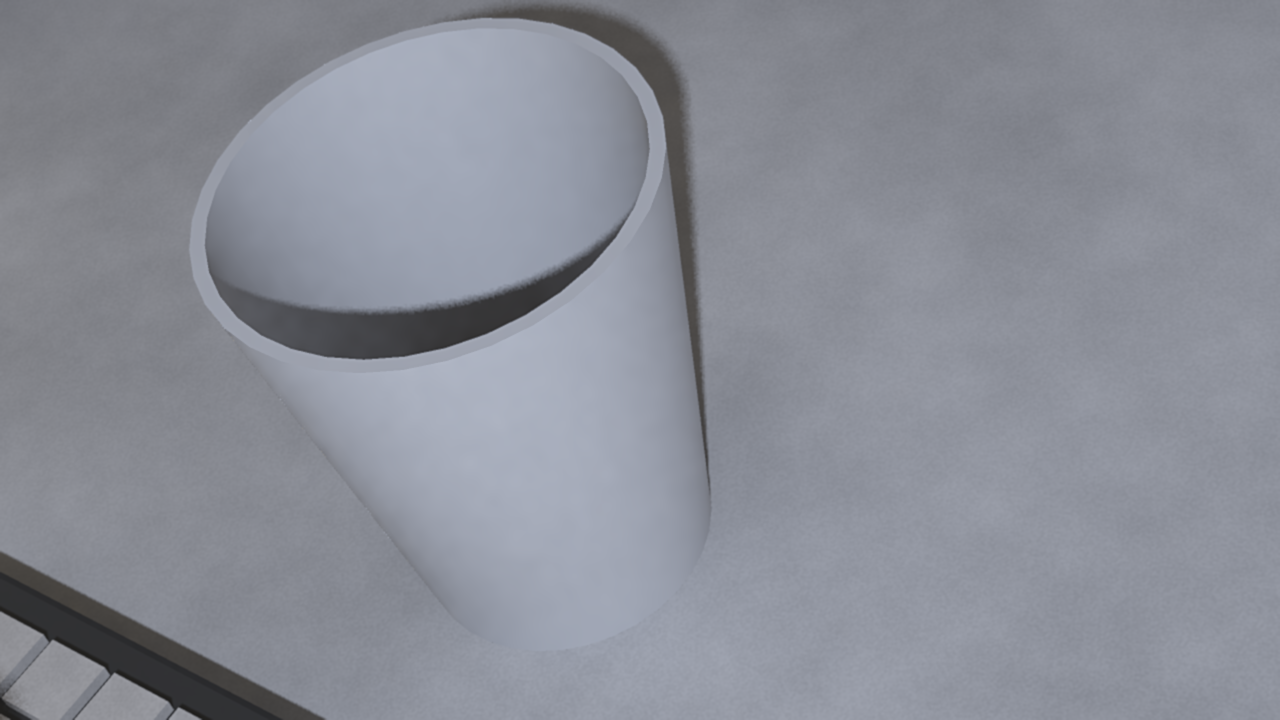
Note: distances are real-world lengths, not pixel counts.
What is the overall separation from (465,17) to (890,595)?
9.09 inches

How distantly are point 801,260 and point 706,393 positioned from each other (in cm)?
4.3

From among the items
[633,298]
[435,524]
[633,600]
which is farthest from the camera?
[633,600]

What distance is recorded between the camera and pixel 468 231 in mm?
480

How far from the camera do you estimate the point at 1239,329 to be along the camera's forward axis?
0.492 meters

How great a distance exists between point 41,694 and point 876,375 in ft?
0.624

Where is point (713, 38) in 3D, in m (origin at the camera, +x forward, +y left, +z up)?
(0.593, -0.019, 0.083)

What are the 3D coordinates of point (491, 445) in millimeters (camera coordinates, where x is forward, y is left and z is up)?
(413, 27, -15)

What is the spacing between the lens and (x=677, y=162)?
22.28 inches

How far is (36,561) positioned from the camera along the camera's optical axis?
527mm

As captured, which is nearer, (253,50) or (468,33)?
(468,33)

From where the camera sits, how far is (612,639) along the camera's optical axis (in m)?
0.476

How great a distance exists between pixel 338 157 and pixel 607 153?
54 mm

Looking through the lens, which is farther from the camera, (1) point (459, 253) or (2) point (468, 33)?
(1) point (459, 253)

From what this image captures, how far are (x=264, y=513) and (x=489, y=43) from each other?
132 millimetres

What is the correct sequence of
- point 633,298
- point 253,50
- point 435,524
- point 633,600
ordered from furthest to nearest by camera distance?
point 253,50 → point 633,600 → point 435,524 → point 633,298

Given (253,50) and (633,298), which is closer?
(633,298)

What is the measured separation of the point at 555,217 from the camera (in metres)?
0.475

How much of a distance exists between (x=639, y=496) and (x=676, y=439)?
1.4 cm

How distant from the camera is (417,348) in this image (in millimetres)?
490

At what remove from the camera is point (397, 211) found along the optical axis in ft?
1.548

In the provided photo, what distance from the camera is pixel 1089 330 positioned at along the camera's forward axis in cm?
50.1

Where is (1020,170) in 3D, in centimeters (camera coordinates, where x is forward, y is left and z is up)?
(53.7, -8.9, 4.4)
